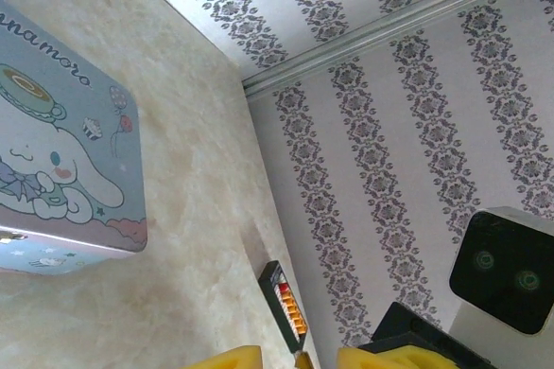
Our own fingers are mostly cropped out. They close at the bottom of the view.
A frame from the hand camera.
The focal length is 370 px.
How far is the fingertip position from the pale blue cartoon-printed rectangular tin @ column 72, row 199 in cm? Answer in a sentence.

The distance separating the pale blue cartoon-printed rectangular tin from the fingertips is 17.4 centimetres.

